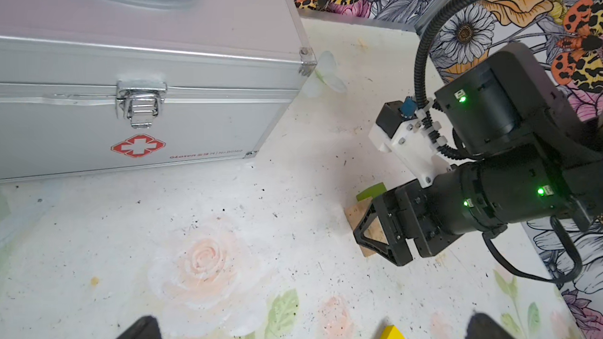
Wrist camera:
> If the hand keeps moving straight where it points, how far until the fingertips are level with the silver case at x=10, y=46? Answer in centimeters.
10.4
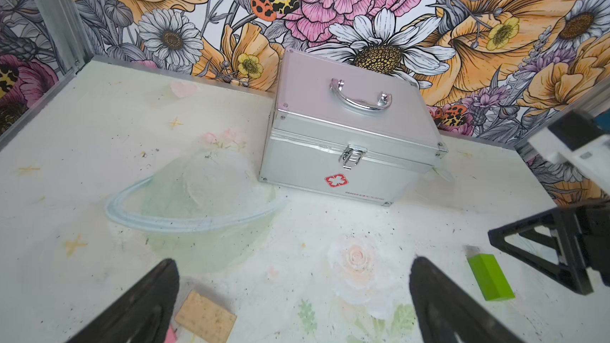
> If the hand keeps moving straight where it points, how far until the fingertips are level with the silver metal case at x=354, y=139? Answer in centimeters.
23.1
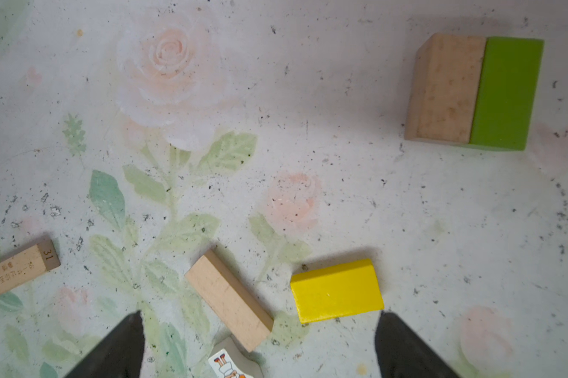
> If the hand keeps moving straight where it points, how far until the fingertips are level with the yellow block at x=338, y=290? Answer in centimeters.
8.2
